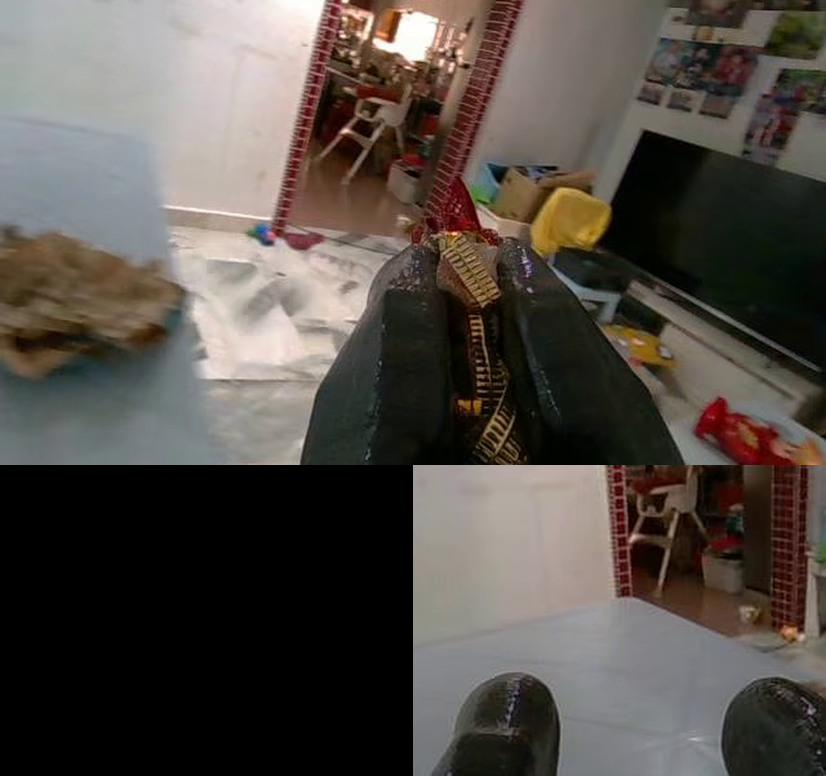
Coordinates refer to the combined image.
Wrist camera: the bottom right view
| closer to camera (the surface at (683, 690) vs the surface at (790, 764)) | The surface at (790, 764) |
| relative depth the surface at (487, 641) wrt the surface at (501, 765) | 77.1 centimetres |
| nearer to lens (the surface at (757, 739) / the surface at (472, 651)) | The surface at (757, 739) |
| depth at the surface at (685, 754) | 45.6 centimetres |
